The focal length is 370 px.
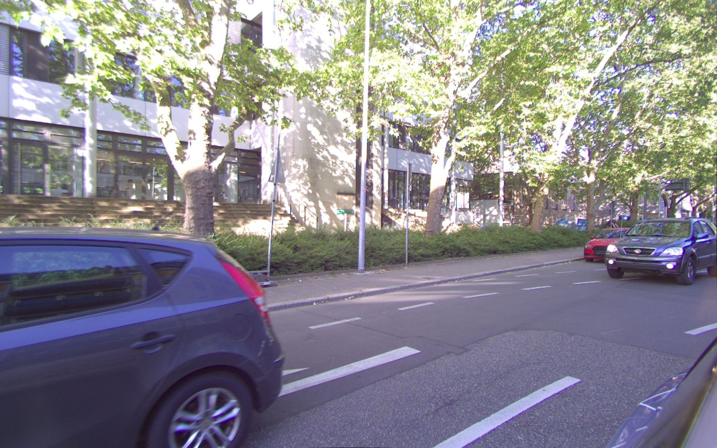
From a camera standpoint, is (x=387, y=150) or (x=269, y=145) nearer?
(x=269, y=145)

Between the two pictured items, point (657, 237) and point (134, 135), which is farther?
point (134, 135)

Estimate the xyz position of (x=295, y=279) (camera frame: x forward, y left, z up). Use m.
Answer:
(9.04, 1.41, -1.41)

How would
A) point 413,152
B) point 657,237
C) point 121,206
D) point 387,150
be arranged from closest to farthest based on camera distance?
point 657,237, point 121,206, point 387,150, point 413,152

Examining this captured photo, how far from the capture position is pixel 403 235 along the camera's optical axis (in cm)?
1360

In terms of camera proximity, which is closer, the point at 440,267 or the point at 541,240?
the point at 440,267

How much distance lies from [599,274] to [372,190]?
13.0 metres

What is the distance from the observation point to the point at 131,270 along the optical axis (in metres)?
3.35

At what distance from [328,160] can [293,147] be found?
203 cm

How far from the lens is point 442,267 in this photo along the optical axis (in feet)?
38.7

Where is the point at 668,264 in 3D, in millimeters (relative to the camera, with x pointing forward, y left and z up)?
(9338, -7929, -1088)

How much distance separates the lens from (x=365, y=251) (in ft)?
38.0

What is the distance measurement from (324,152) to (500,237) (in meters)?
9.66

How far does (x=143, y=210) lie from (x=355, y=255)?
343 inches

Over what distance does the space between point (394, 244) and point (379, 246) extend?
2.01 feet

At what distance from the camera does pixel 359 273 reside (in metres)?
10.2

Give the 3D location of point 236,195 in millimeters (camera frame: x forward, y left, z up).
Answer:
(22735, 7160, 1460)

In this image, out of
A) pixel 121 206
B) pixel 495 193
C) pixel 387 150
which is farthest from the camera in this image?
pixel 495 193

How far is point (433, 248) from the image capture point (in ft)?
43.2

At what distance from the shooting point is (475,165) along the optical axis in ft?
151

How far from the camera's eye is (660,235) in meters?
10.2

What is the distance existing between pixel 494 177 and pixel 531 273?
1628 inches

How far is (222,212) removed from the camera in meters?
16.0
